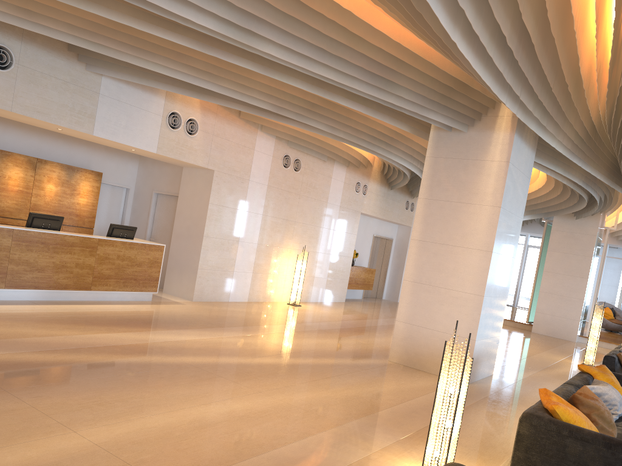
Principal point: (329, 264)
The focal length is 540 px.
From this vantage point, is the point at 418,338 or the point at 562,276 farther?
the point at 562,276

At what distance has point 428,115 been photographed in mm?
7234

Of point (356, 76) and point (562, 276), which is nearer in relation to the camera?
point (356, 76)

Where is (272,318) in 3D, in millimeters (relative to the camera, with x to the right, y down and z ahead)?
(-1082, 1037, 10179)

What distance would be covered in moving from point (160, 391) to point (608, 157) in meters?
8.07

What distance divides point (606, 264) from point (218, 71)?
19.6 metres

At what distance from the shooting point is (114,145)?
925 cm

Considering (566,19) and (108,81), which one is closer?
(566,19)

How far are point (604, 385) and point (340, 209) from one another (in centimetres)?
942

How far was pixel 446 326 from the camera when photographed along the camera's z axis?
25.3 feet

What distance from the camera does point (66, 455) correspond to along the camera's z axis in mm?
3410

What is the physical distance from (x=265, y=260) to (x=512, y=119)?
6505 millimetres

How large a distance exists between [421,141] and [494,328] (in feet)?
14.2

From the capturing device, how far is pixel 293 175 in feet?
41.0

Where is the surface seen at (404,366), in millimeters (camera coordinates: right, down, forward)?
(1114, 1515, 7984)

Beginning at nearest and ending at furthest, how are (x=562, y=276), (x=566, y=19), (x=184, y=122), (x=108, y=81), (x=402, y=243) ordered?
(x=566, y=19), (x=108, y=81), (x=184, y=122), (x=562, y=276), (x=402, y=243)

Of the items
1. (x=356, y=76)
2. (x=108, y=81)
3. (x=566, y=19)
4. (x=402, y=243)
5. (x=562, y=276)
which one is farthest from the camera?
(x=402, y=243)

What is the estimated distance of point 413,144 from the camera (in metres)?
10.7

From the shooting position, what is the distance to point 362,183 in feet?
49.5

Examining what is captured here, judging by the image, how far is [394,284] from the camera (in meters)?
18.4

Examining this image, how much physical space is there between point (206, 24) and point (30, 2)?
8.26ft

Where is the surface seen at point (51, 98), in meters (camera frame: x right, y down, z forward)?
(-3.96, -2.36, 7.67)

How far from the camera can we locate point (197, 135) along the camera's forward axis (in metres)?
9.95
